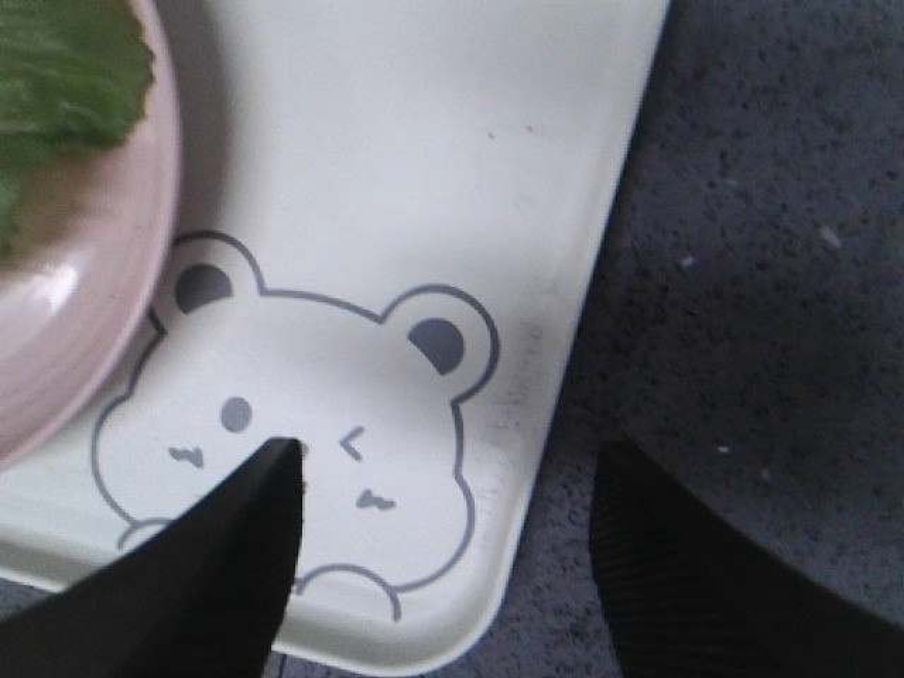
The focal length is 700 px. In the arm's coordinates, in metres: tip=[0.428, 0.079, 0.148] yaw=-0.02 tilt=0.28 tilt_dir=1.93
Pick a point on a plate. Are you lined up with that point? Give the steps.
Plate: pixel (95, 215)
Where the gripper would land: (476, 395)
Offset right in the picture ≈ -0.104 m
Offset up in the picture ≈ 0.047 m
Picture right, in the arm's axes = (cos(yaw), sin(yaw)) = (cos(-0.02), sin(-0.02)) = (1.000, -0.020)
Picture up, in the arm's axes = (-sin(yaw), cos(yaw)) = (0.020, 1.000)
Move = offset right × picture right + offset up × picture up = -0.104 × (1.000, -0.020) + 0.047 × (0.020, 1.000) = (-0.103, 0.049) m
New position = tip + move = (0.428, 0.079) + (-0.103, 0.049) = (0.325, 0.128) m
Distance to move = √((-0.103)² + 0.049²) = 0.114 m
Lined up (within 0.02 m)? 0.114 ≥ 0.02, so no
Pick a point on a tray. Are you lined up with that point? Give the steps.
Tray: pixel (403, 165)
Where the gripper would land: (476, 395)
Offset right in the picture ≈ -0.021 m
Offset up in the picture ≈ 0.063 m
Picture right, in the arm's axes = (cos(yaw), sin(yaw)) = (cos(-0.02), sin(-0.02)) = (1.000, -0.020)
Picture up, in the arm's axes = (-sin(yaw), cos(yaw)) = (0.020, 1.000)
Move = offset right × picture right + offset up × picture up = -0.021 × (1.000, -0.020) + 0.063 × (0.020, 1.000) = (-0.020, 0.063) m
New position = tip + move = (0.428, 0.079) + (-0.020, 0.063) = (0.408, 0.142) m
Distance to move = √((-0.020)² + 0.063²) = 0.066 m
Lined up (within 0.02 m)? 0.066 ≥ 0.02, so no
